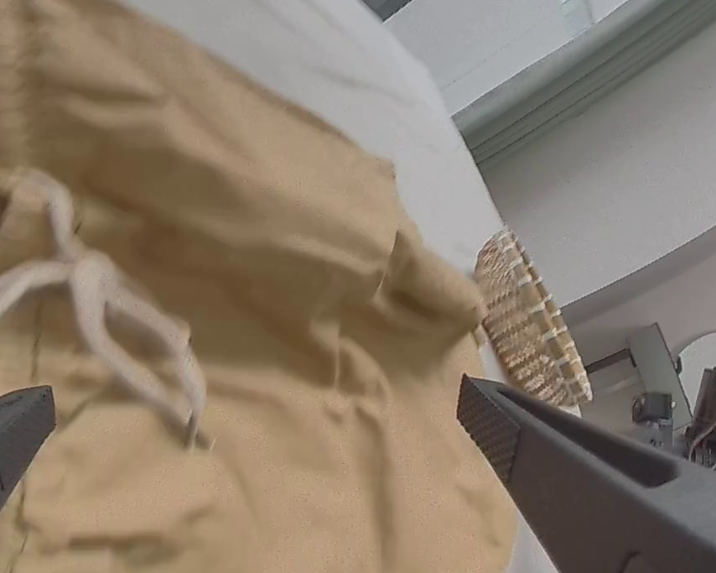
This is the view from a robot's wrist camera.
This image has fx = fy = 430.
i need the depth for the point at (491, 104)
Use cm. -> The image puts the point at (491, 104) at a depth of 173.2 centimeters.
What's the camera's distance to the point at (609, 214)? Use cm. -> The distance between the camera and the point at (609, 214) comes out to 185.8 centimeters.
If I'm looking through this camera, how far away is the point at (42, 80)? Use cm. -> The point at (42, 80) lies at roughly 11.3 centimeters from the camera.
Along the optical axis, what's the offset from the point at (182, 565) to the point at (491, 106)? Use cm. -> In this image, the point at (491, 106) is behind the point at (182, 565) by roughly 158.5 centimeters.
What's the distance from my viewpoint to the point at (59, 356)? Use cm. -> The estimated depth of the point at (59, 356) from the camera is 12.8 centimeters.
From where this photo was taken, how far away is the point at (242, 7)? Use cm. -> The distance between the camera and the point at (242, 7) comes out to 37.6 centimeters.
